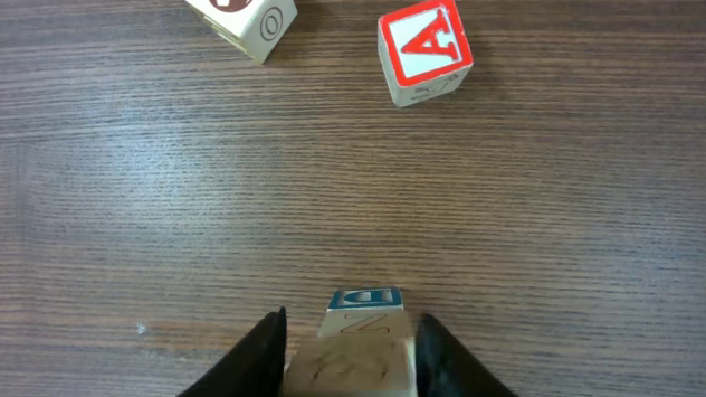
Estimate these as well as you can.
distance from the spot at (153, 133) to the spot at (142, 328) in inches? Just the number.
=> 3.8
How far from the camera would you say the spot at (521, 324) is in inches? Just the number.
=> 6.5
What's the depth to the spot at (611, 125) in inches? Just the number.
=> 6.4
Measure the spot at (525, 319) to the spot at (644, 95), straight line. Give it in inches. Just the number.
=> 4.5
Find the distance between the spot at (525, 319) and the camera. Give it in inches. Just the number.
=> 6.5
